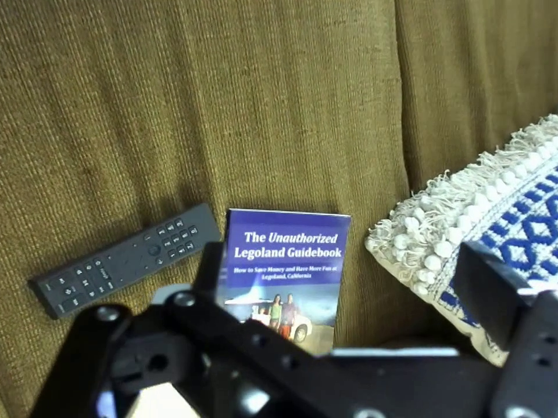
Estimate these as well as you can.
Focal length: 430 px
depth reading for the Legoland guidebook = 498 mm
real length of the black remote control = 178 mm
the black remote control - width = 42 mm
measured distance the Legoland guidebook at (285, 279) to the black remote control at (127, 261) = 182 mm
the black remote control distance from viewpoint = 412 mm
